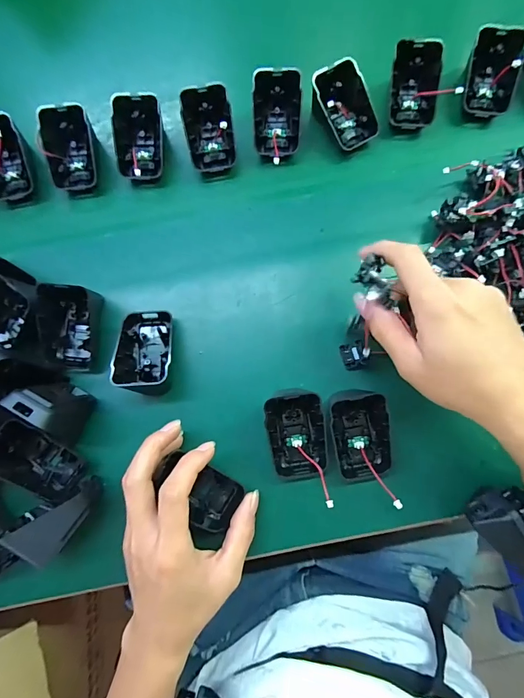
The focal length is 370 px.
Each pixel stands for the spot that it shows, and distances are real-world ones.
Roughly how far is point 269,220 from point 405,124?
0.160 meters

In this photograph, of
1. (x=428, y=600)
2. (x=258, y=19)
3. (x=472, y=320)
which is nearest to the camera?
(x=472, y=320)

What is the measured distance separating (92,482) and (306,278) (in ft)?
0.824

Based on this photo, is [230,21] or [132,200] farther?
[230,21]

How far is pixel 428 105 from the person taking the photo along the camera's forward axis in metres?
0.347

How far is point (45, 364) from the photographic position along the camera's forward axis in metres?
0.312

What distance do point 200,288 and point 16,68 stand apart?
0.532 m

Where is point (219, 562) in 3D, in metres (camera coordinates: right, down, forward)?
(-0.030, 0.154, 0.270)

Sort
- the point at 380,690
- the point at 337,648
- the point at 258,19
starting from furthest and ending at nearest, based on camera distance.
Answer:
the point at 258,19
the point at 337,648
the point at 380,690

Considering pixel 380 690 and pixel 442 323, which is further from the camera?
pixel 380 690

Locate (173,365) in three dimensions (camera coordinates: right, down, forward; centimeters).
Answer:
(-7.7, 1.5, 32.6)

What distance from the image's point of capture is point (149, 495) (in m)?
0.259

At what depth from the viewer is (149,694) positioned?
0.263 meters

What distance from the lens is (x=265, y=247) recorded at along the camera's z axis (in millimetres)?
337

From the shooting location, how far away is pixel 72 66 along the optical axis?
0.573m

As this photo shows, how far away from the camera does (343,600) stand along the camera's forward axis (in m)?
0.374

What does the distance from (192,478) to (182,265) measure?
0.600 feet

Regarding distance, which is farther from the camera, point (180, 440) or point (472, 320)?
point (180, 440)

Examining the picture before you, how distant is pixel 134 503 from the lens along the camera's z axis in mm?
255

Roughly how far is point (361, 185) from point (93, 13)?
0.531 meters

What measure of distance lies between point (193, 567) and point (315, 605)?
186 mm

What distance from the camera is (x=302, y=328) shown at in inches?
12.84

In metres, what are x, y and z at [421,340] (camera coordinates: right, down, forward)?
(0.101, -0.005, 0.237)
